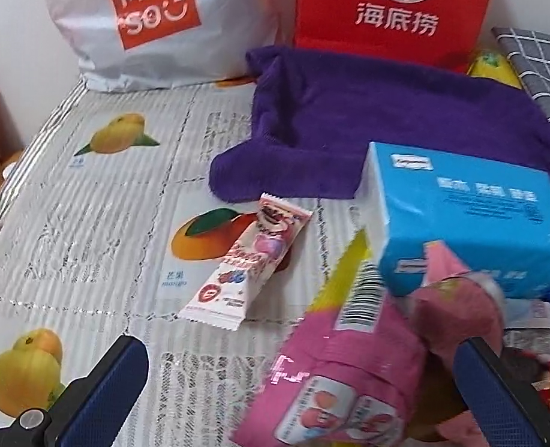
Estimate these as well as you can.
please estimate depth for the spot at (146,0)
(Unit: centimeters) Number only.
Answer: 31.7
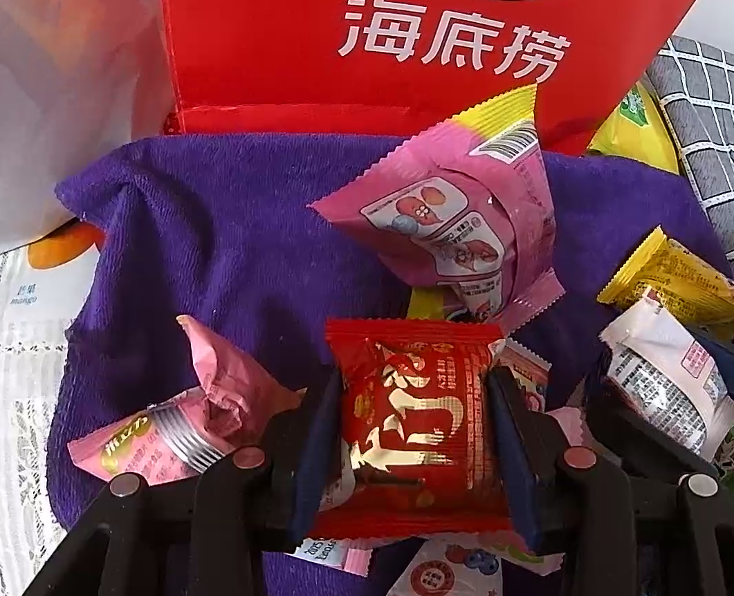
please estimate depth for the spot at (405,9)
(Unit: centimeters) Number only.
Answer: 12.6
